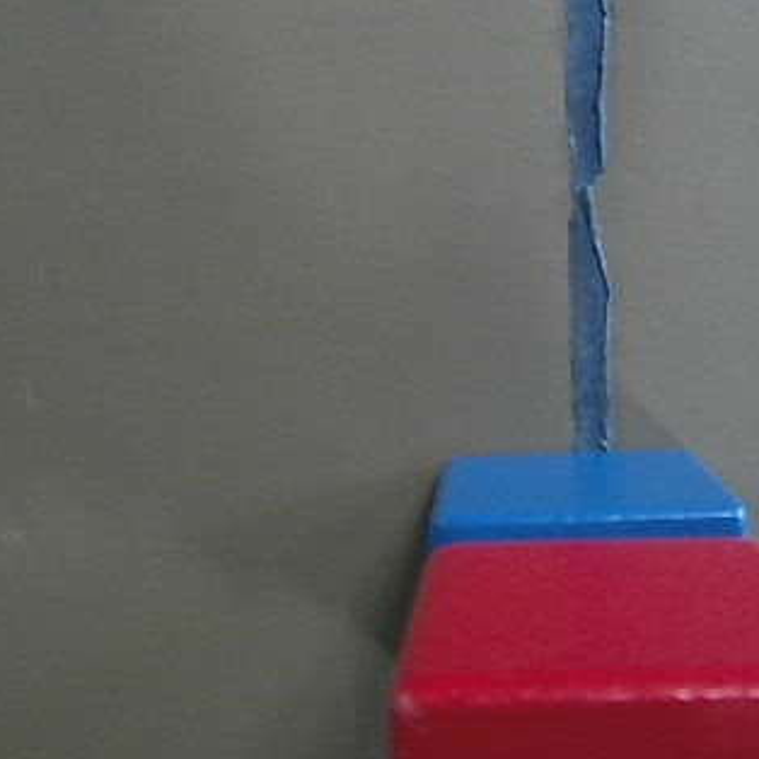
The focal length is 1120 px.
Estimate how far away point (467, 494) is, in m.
0.19
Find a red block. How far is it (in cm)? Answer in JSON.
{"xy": [622, 687], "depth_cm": 12.3}
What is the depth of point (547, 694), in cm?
12.3
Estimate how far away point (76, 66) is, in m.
0.22
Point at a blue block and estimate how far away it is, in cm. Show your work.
Location: (586, 491)
Endpoints: (434, 505), (731, 491)
Apparent span = sqrt((731 - 434)**2 + (505 - 491)**2) = 297 px
Physical span ~ 5.0 cm
Depth = focal length * physical span / apparent span = 1120 * 5.0 / 297 = 18.9 cm
